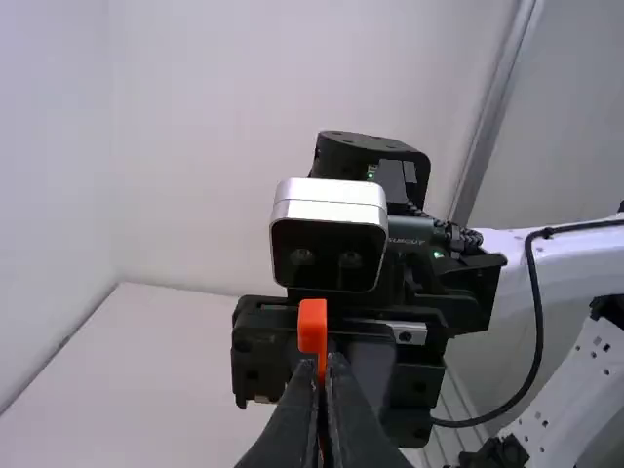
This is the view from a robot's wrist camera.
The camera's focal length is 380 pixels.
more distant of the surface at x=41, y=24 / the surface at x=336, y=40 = surface at x=336, y=40
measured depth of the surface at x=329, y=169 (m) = 0.218
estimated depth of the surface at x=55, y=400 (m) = 0.621
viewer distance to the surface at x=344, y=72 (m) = 0.767
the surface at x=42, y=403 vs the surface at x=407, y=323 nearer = surface at x=407, y=323
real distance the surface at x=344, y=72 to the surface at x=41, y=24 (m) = 0.509
